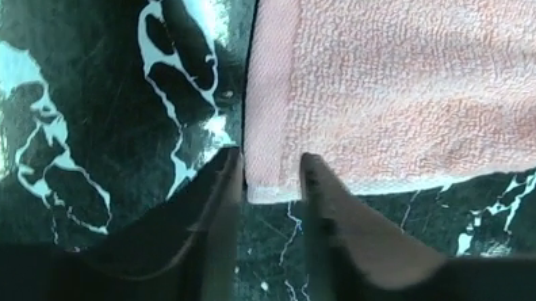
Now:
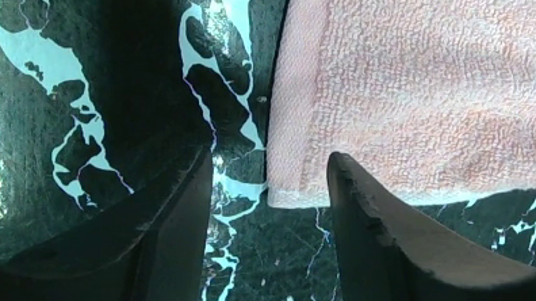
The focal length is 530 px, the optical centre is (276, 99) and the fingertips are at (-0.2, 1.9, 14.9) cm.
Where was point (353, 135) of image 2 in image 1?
[330, 130]
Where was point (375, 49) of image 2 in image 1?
[350, 44]
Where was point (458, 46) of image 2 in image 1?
[436, 36]
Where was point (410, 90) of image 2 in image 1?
[387, 84]
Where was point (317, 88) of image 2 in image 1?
[291, 87]
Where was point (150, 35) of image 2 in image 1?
[108, 35]
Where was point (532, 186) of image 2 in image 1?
[512, 170]
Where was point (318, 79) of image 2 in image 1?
[292, 77]
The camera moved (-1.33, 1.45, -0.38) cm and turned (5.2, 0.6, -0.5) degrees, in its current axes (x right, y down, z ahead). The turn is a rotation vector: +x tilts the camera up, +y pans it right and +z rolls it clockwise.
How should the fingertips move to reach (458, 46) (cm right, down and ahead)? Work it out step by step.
Same point in image 1: (436, 36)
Lens distortion: small
With the camera's turn undone = (436, 36) rotated by (-5.2, -0.6, 0.5) degrees = (429, 86)
Disparity in y = 86 - 46 = 40 px
Pixels from centre = 86 - 99 = -13 px
Depth = (focal length * move down - pixels from centre * move ahead) / disparity = (530 * 1.45 - (-13) * (-0.38)) / 40 = (768.5 - 4.94) / 40 = 763.56 / 40 = 19.1 cm
Right of the camera = (x - centre x) * depth / focal length = (458 - 276) * 19.1 / 530 = 6.6 cm
Down from the camera = (y - centre y) * depth / focal length = (46 - 99) * 19.1 / 530 = -1.9 cm
From the fingertips = (right, down, depth) - fingertips = (6.6, -1.9, 19.1) - (-0.2, 1.9, 14.9) = (6.8, -3.8, 4.2) cm
If I closed now, would that point be between the fingertips? no
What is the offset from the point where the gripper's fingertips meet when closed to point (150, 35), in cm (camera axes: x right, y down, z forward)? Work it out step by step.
Same point in image 1: (108, 35)
Lens distortion: small
With the camera's turn undone = (108, 35) rotated by (-5.2, -0.6, 0.5) degrees = (103, 82)
Disparity in x = 103 - 150 = -47 px
Pixels from centre = 103 - 276 = -173 px
Depth = (focal length * move right - pixels from centre * move ahead) / disparity = (530 * (-1.33) - (-173) * (-0.38)) / (-47) = (-704.9 - 65.74) / (-47) = -770.64 / (-47) = 16.4 cm
Right of the camera = (x - centre x) * depth / focal length = (150 - 276) * 16.4 / 530 = -3.9 cm
Down from the camera = (y - centre y) * depth / focal length = (35 - 99) * 16.4 / 530 = -2.0 cm
From the fingertips = (right, down, depth) - fingertips = (-3.9, -2.0, 16.4) - (-0.2, 1.9, 14.9) = (-3.7, -3.9, 1.5) cm
If I closed now, would that point be between the fingertips? no
